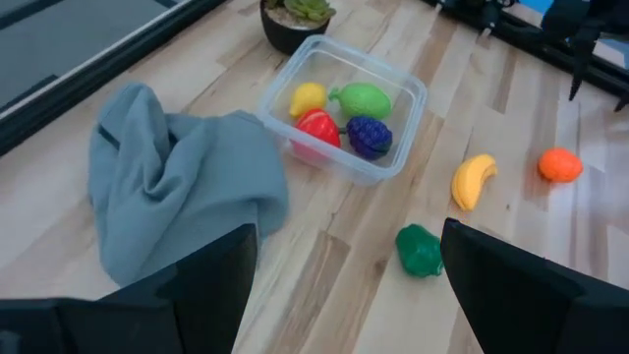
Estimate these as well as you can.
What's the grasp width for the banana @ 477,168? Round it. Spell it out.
four centimetres
